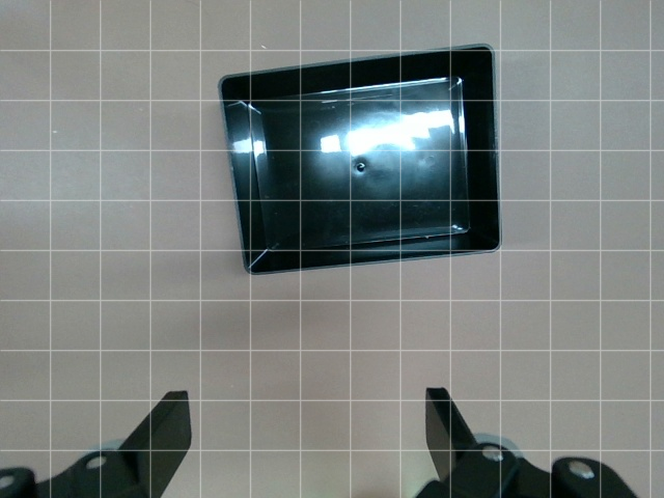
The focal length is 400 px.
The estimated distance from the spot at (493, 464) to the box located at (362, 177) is 0.509 metres.
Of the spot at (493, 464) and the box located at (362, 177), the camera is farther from the box located at (362, 177).
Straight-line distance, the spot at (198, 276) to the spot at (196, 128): 0.222 metres.
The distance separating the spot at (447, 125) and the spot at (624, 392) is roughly 0.497 metres.
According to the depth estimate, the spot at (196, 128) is 0.581 metres from the camera.
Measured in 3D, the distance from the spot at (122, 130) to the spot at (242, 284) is 0.288 metres.
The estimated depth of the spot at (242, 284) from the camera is 0.621 metres.
